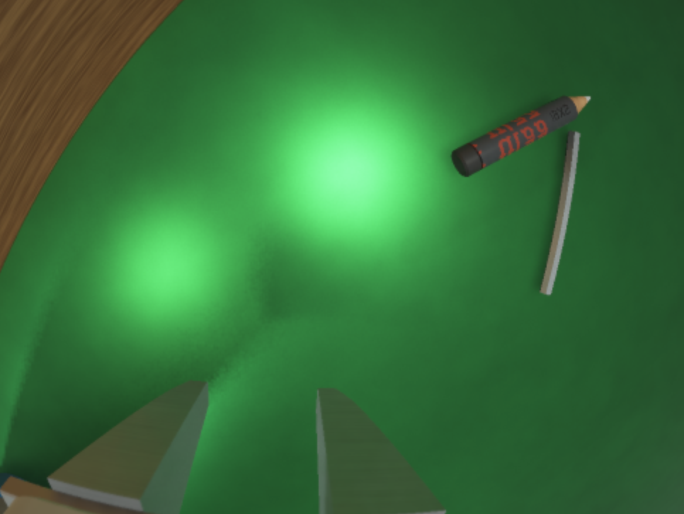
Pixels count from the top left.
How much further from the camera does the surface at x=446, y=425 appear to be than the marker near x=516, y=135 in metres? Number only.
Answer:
0.046
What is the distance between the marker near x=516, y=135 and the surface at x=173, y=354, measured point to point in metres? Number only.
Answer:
0.188
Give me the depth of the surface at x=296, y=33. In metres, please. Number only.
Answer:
0.143
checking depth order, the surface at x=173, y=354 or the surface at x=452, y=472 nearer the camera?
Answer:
surface at x=173, y=354
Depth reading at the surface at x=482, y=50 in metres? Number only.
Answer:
0.151
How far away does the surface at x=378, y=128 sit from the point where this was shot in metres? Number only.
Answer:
0.156
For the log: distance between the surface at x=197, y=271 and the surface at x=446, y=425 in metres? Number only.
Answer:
0.156
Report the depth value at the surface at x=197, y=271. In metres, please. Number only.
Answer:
0.162
